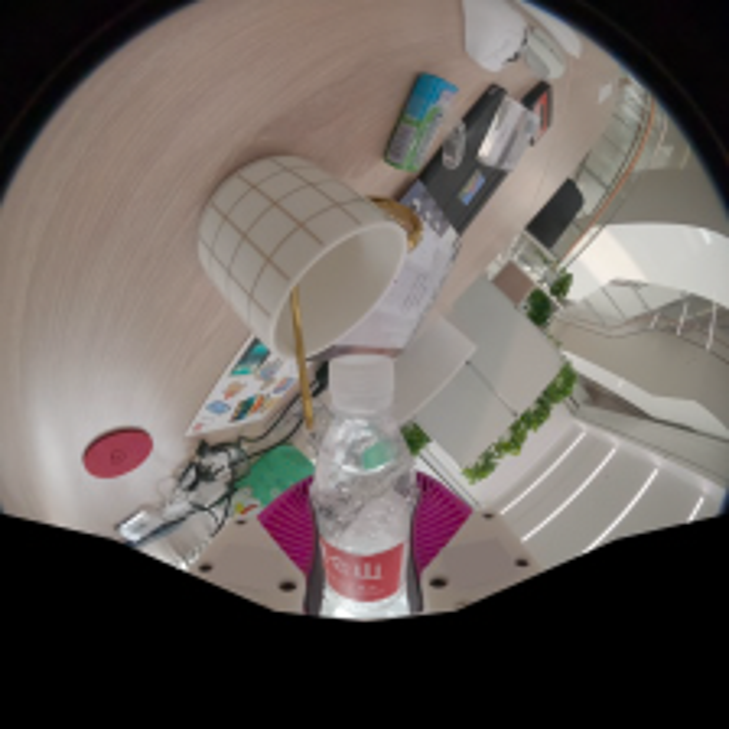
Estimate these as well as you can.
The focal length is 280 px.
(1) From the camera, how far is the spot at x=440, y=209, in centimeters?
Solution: 27 cm
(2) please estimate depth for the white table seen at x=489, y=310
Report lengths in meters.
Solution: 2.53 m
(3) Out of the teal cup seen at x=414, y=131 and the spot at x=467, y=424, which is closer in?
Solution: the teal cup seen at x=414, y=131
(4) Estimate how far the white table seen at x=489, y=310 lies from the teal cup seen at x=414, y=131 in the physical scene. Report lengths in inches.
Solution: 106 in
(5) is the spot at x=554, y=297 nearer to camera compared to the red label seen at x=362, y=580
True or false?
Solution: false
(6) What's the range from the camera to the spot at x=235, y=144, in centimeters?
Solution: 9 cm
